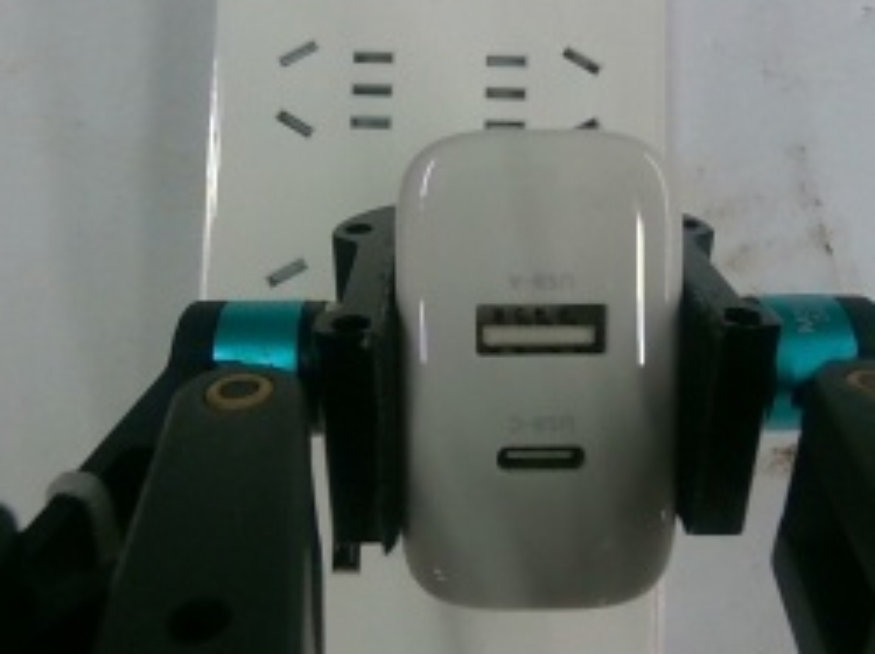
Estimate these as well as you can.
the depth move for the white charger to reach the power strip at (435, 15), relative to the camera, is farther
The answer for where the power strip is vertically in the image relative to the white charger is up.
